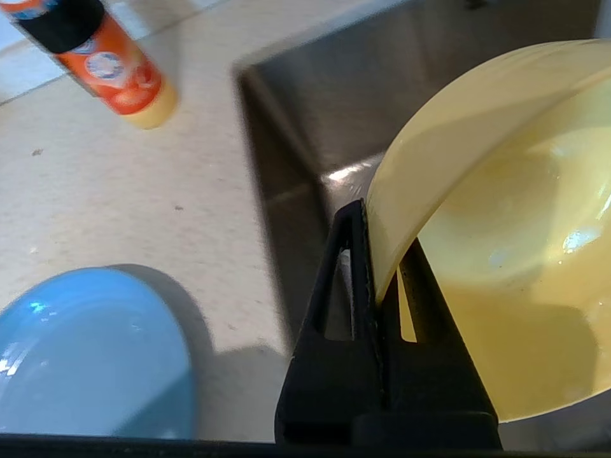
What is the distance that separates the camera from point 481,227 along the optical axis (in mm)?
159

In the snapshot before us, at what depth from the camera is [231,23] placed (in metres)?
0.422

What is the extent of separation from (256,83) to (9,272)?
0.284 m

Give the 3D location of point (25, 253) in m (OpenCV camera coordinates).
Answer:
(-0.256, 0.023, 0.389)

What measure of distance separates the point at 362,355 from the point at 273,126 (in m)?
0.355

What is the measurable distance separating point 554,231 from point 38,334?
13.61 inches

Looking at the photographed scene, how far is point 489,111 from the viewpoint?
0.085 meters

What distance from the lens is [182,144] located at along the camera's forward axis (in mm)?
364

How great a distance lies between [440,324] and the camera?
8.7cm

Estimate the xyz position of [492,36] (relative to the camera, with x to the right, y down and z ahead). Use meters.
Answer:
(0.173, -0.177, 0.370)

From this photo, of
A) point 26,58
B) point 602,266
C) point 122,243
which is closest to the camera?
point 602,266

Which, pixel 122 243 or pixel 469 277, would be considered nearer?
pixel 469 277

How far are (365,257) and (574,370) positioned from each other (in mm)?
97

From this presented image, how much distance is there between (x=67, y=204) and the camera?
0.396 metres

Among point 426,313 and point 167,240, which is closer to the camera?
point 426,313

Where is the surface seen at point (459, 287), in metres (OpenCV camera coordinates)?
(0.063, 0.024, 0.163)

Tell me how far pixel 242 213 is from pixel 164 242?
0.066 meters

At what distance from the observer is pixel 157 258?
0.317 m

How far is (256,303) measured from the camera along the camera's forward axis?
274mm

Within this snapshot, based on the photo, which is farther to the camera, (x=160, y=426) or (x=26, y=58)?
(x=26, y=58)

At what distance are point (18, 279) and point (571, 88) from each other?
0.435 metres

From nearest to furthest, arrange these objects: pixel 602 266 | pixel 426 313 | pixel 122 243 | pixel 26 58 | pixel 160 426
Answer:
1. pixel 426 313
2. pixel 602 266
3. pixel 160 426
4. pixel 122 243
5. pixel 26 58

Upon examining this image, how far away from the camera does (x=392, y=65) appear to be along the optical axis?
38.4 centimetres
